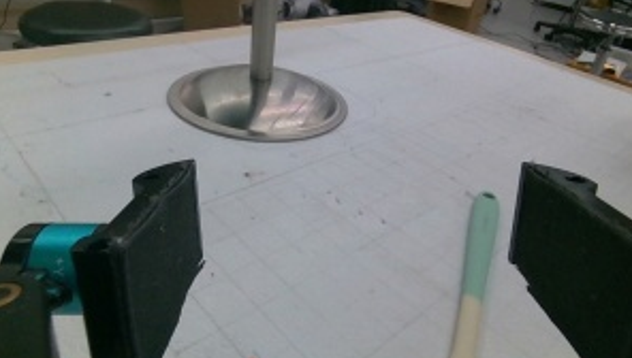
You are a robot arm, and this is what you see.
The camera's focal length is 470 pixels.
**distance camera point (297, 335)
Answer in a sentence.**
I'd estimate 198 mm.

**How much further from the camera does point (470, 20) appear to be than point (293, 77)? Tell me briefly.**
By about 2432 mm.

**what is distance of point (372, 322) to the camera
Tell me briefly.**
Somewhere near 209 mm.

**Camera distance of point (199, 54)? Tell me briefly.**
Maybe 470 mm.

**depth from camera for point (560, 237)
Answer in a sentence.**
It's about 87 mm away.

